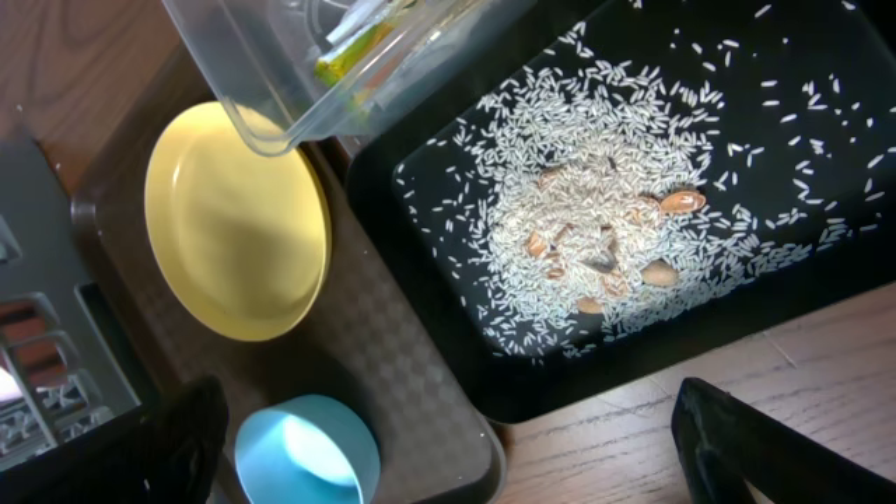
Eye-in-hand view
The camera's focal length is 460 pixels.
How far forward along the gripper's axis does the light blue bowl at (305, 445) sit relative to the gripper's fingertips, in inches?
8.1 in

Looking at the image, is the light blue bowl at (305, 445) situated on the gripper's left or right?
left

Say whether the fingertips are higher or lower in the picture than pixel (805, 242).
lower

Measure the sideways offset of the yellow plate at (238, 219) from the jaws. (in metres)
0.167 m left

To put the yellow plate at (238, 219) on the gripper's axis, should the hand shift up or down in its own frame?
down

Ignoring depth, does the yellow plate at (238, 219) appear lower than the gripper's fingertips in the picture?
no

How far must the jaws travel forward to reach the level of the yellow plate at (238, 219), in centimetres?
26.9 cm

